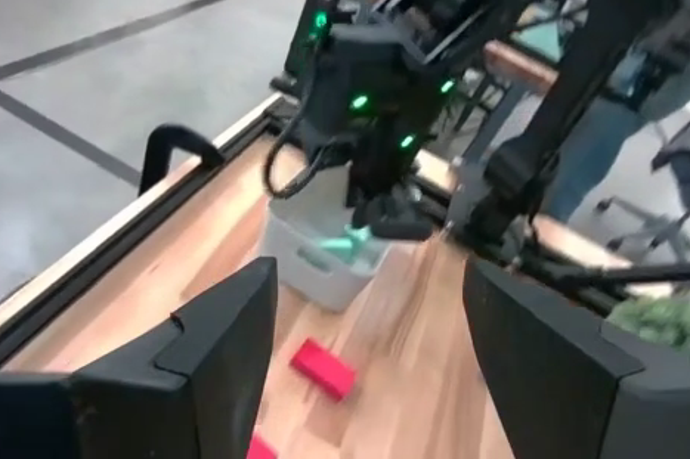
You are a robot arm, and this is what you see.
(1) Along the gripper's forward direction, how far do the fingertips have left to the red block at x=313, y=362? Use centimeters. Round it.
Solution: 29 cm
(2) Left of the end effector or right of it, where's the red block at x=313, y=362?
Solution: Left
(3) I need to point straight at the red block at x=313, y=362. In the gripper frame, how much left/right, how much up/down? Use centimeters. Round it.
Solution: Left: 3 cm, then down: 25 cm
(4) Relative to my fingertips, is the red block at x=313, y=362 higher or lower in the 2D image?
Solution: Lower
